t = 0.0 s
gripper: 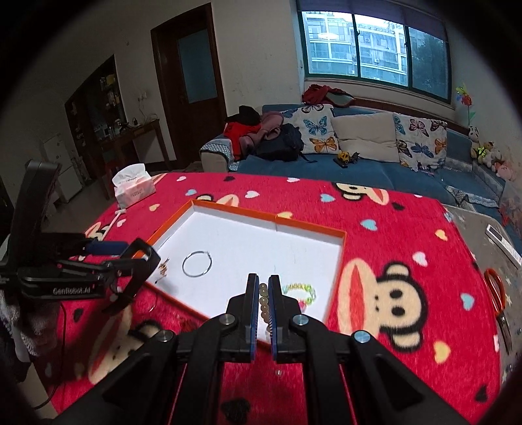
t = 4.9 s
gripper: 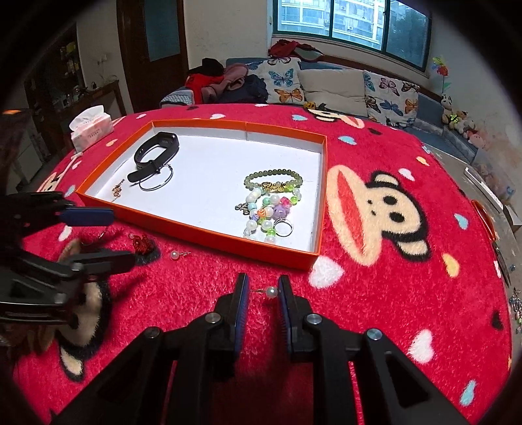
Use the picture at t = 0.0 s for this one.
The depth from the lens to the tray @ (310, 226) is 10.3 inches.
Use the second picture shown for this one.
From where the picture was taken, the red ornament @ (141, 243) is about 5.5 inches away.
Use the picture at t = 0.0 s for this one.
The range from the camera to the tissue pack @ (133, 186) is 15.5 inches.
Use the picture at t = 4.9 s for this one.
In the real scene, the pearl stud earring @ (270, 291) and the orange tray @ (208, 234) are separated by 2.1 inches, point to point.
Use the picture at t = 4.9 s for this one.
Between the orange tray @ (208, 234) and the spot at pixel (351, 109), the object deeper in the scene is the spot at pixel (351, 109).
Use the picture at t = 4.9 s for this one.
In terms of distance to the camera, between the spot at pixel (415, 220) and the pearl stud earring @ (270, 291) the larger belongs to the spot at pixel (415, 220).
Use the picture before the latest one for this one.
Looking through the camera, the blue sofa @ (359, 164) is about 42.9 inches away.
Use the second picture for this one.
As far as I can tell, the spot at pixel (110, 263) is 3.8 inches from the camera.
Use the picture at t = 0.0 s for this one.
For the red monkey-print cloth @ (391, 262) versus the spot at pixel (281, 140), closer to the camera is the red monkey-print cloth @ (391, 262).
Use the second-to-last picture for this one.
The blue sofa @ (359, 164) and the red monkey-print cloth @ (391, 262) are 41.8 inches apart.
